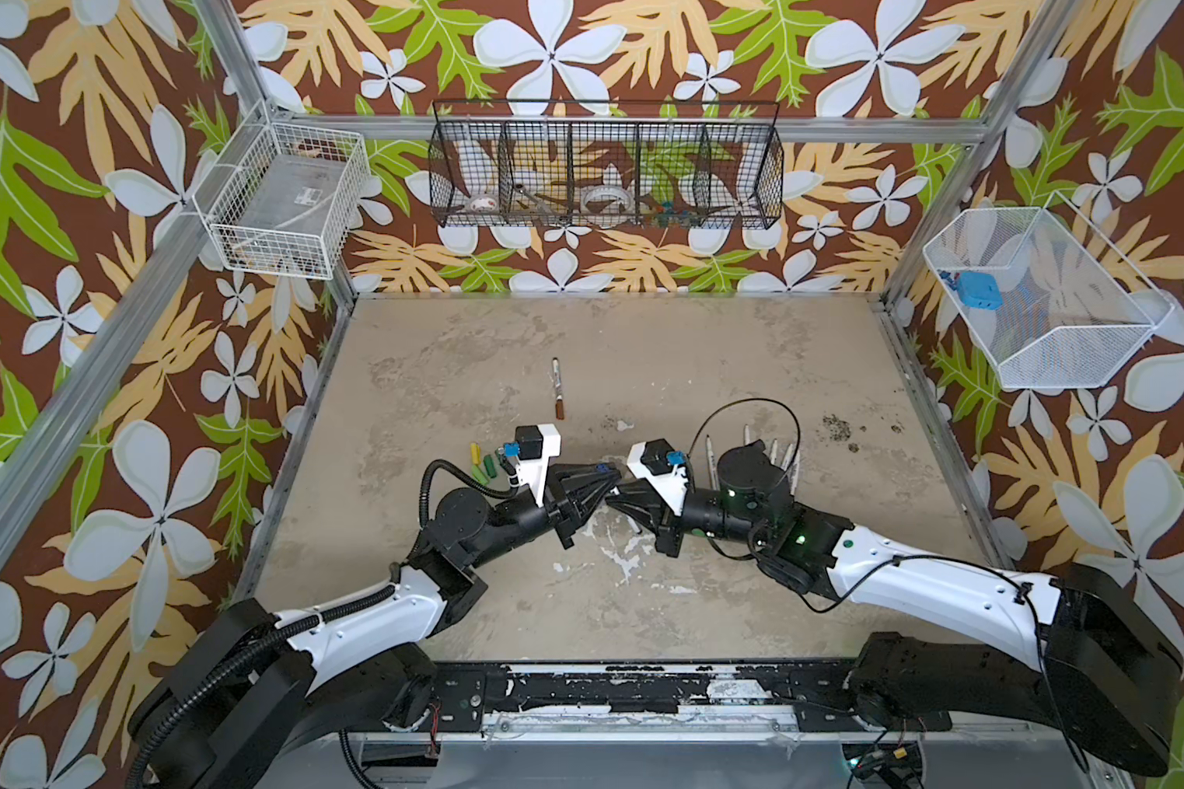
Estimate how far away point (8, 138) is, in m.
0.526
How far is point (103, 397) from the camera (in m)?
0.591
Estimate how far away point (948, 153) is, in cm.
100.6
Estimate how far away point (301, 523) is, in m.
0.918
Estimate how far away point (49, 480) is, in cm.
53.2
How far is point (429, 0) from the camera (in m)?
0.808
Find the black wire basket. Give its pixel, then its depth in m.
(572, 162), 0.983 m
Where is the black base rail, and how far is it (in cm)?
(741, 697), 76.6 cm
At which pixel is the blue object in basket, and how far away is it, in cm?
(978, 289), 87.3 cm
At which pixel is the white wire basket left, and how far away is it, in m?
(285, 201), 0.869 m
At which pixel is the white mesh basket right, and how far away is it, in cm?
(1073, 313), 78.7 cm
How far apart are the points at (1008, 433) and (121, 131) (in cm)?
130.3
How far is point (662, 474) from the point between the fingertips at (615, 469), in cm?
9.4
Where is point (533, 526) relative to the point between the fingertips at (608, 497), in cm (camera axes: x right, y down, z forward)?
-9.0, 1.6, -7.0
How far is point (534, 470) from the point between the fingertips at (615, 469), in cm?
11.5
